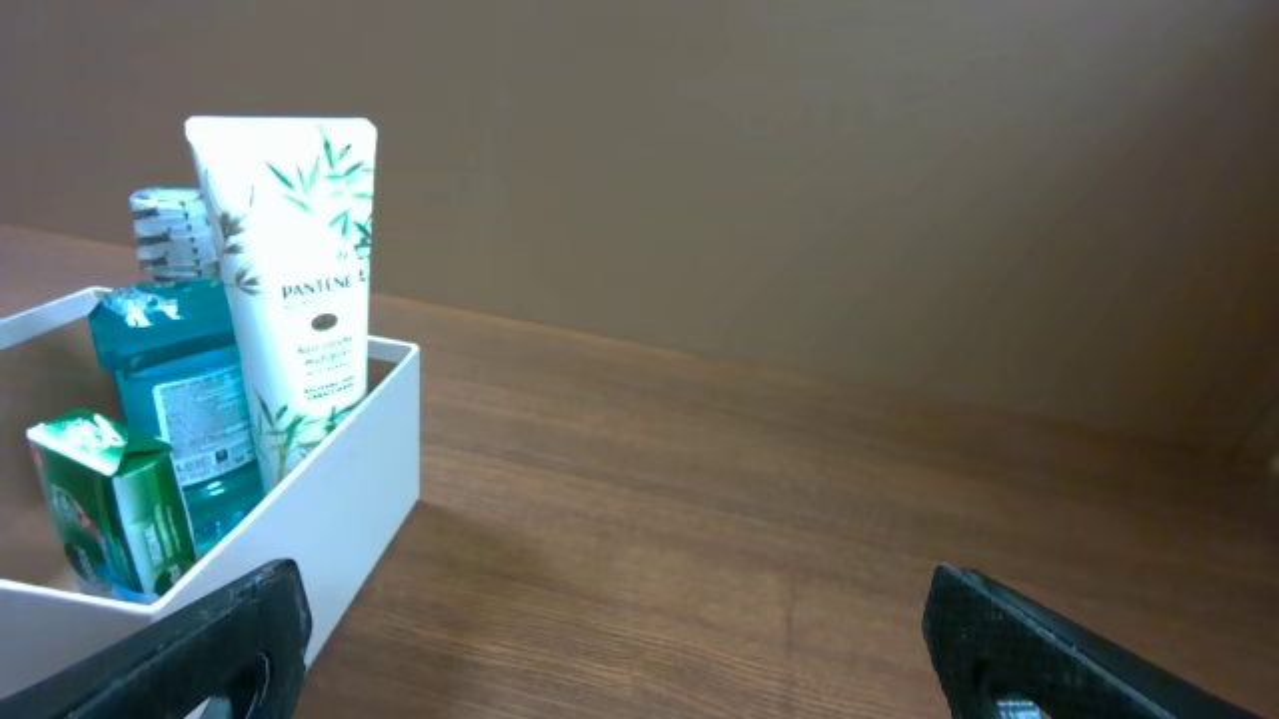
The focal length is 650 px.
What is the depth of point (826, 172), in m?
0.549
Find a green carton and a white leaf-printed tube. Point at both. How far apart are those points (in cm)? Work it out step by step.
Green carton: pixel (104, 466), depth ≈ 24.0 cm
White leaf-printed tube: pixel (282, 166), depth ≈ 26.1 cm
Difference across the image ≈ 13.1 cm
Depth difference = 26.1 − 24.0 = 2.1 cm
Straight-line distance = √(difference across the image² + depth difference²) = √(13.1² + 2.1²) = 13.3 cm
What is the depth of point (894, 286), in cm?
58.5
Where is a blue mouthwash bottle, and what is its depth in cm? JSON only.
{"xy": [162, 320], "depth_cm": 27.4}
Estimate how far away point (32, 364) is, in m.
0.318
